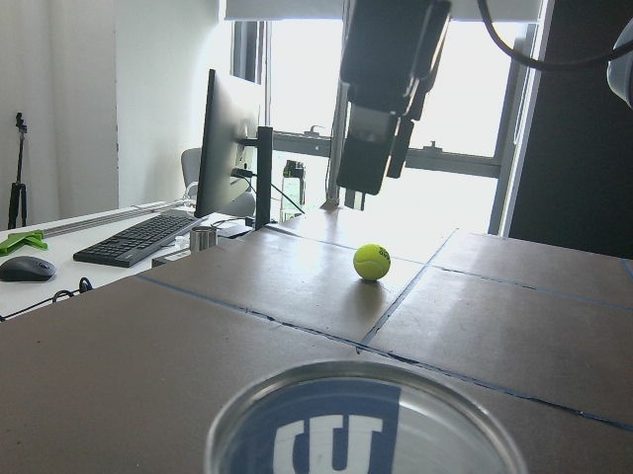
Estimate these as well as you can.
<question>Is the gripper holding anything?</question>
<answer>No, nothing</answer>
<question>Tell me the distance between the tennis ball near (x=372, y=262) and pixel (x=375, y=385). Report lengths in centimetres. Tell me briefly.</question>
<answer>They're about 31.7 cm apart.</answer>
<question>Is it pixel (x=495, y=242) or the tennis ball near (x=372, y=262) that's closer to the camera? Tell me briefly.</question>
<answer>The tennis ball near (x=372, y=262), it seems.</answer>
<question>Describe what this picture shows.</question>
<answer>A robot workspace in a bright room has a brown tabletop marked with blue lines and a yellow-green ball on it, with a monitor, keyboard and mouse on a white desk to the left and windows behind.</answer>
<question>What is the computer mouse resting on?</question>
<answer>The white desk</answer>
